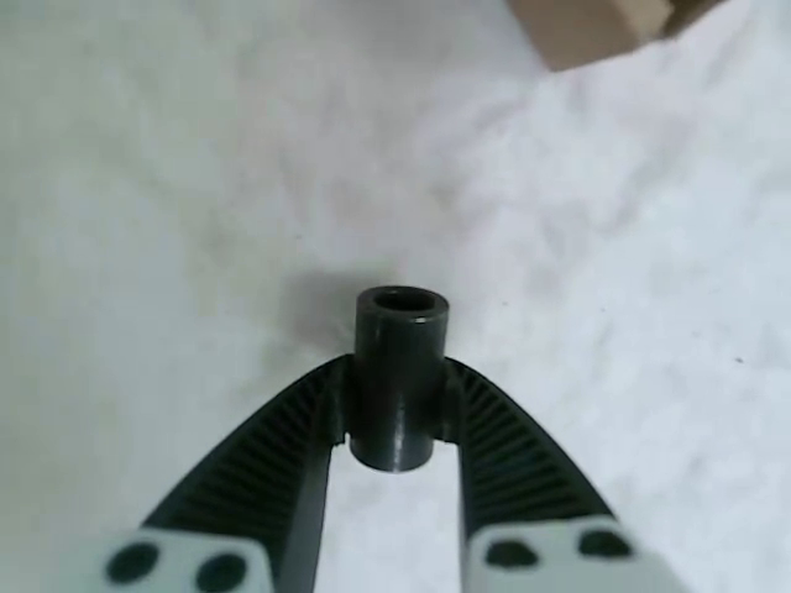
What is the real-world size of the black sleeve at pixel [398, 335] at its longest?
a) 2.3 cm b) 3.9 cm
Answer: b
Would a ruler show the black sleeve at pixel [398, 335] as wider than 3.6 cm?
a) No b) Yes
Answer: a
Camera-to-black sleeve at pixel [398, 335] range?
a) 10.6 cm b) 17.4 cm
Answer: a
